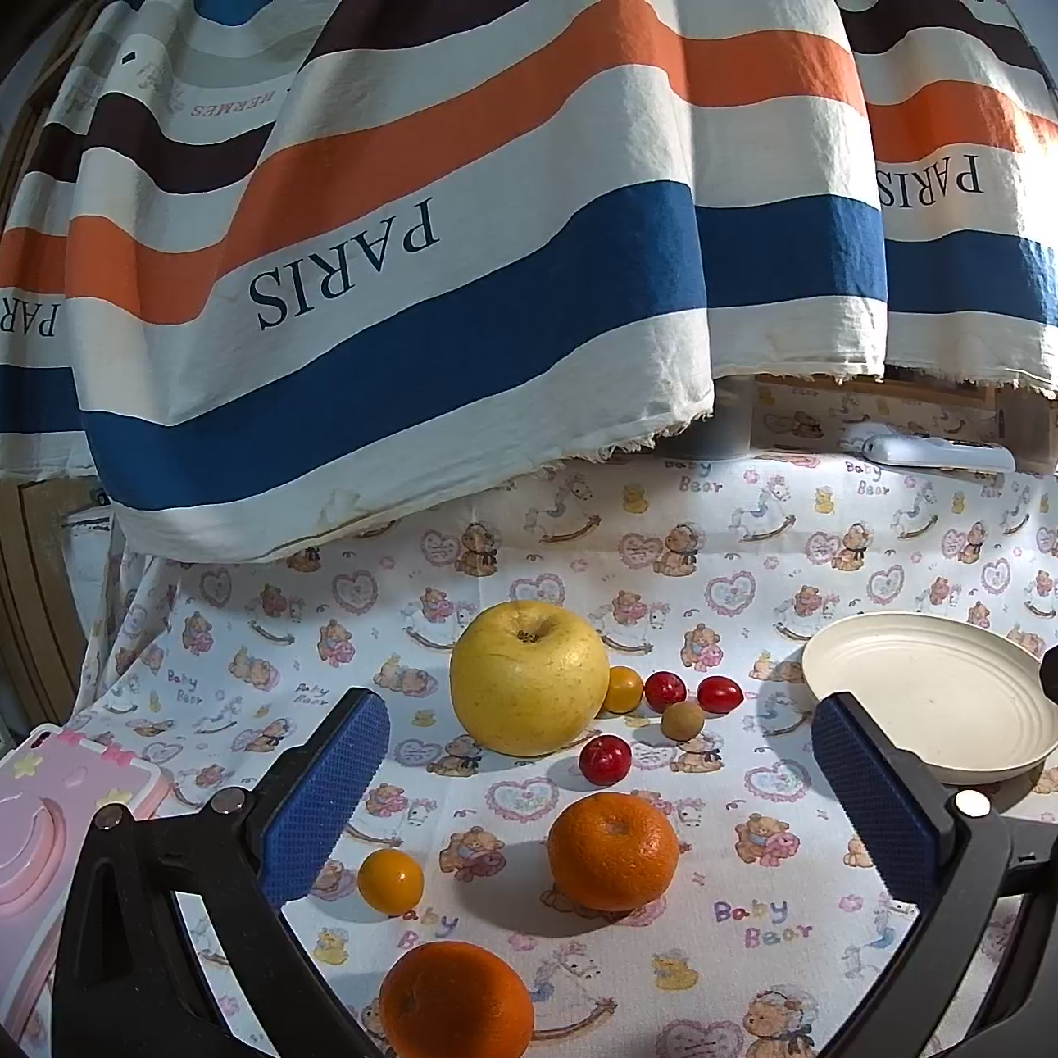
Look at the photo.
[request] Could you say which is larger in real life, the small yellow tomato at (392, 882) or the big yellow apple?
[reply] The big yellow apple
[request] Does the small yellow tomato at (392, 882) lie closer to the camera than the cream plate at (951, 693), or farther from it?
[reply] Closer
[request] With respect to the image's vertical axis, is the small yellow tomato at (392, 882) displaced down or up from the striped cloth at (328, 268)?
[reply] Down
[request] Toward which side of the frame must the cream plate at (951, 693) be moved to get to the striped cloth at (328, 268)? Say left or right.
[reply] Left
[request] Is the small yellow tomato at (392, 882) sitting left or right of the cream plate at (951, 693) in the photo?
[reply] Left
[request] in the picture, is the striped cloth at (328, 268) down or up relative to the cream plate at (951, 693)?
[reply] Up
